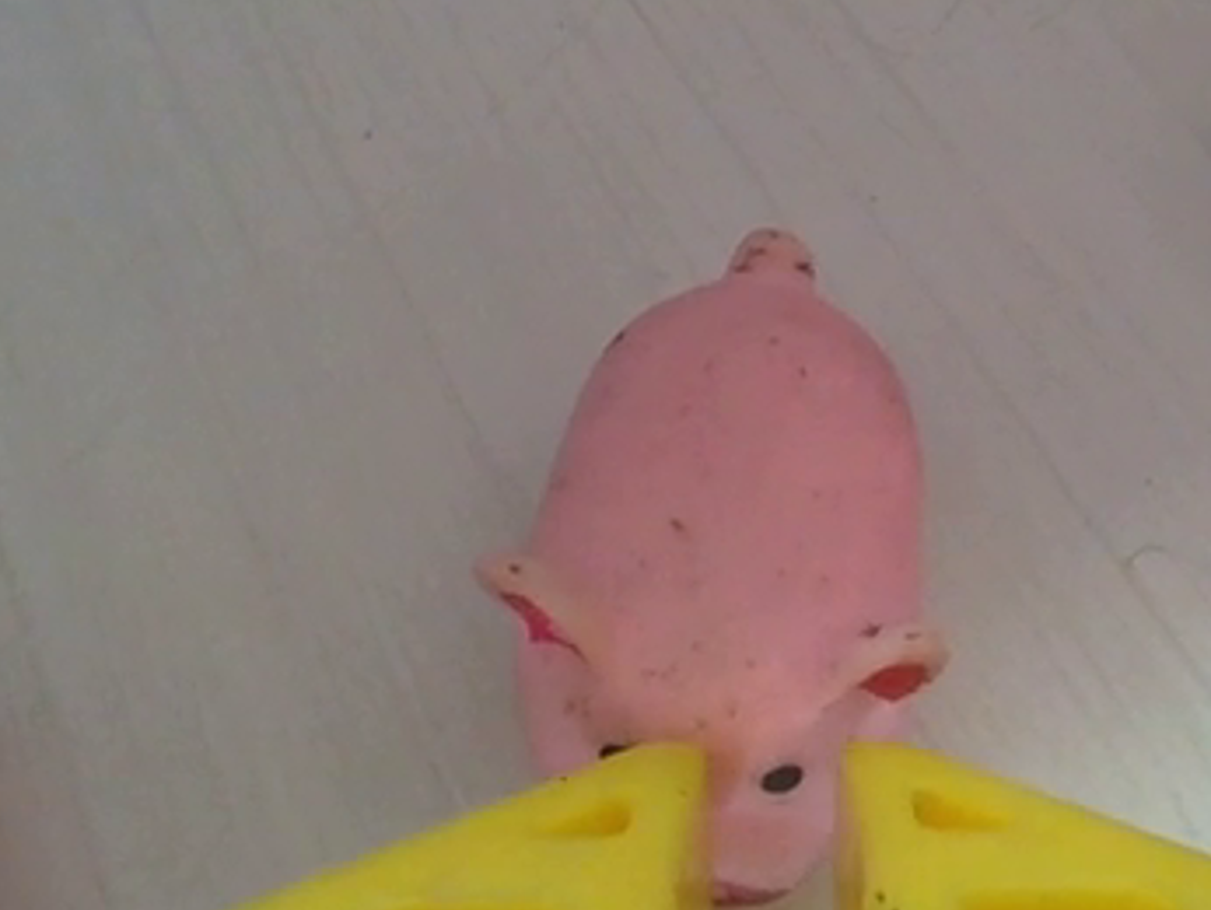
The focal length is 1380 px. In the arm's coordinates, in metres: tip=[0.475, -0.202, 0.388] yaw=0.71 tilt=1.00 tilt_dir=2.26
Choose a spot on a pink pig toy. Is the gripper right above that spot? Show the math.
Pink pig toy: at (715, 582)
Spot straight below the gripper: (773, 816)
Offset right in the image ≈ -0.005 m
Offset up in the image ≈ 0.015 m
Image right, in the arm's axes = (cos(yaw), sin(yaw)) = (cos(0.71), sin(0.71)) = (0.758, 0.652)
Image up, in the arm's axes = (-sin(yaw), cos(yaw)) = (-0.652, 0.758)
Move = offset right · image right + offset up · image up = -0.005 · (0.758, 0.652) + 0.015 · (-0.652, 0.758) = (-0.014, 0.008) m
New position = tip + move = (0.475, -0.202) + (-0.014, 0.008) = (0.461, -0.194) m
Distance to move = √((-0.014)² + 0.008²) = 0.016 m
Lined up (within 0.02 m)? 0.016 < 0.02, so yes
